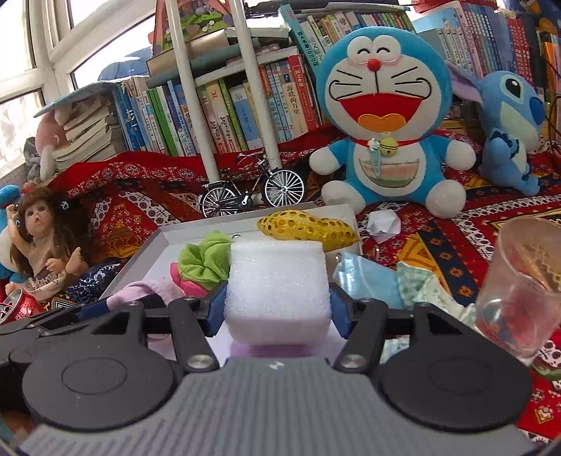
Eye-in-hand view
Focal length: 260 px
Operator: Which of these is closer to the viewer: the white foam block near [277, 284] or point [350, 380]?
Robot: point [350, 380]
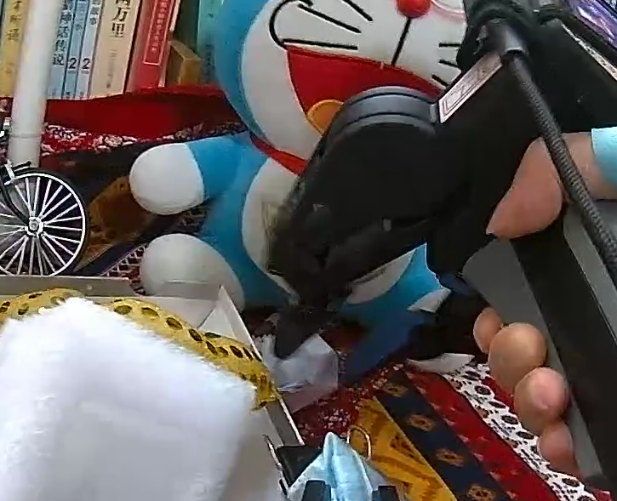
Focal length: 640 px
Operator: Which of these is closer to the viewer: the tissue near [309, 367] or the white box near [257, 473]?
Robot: the white box
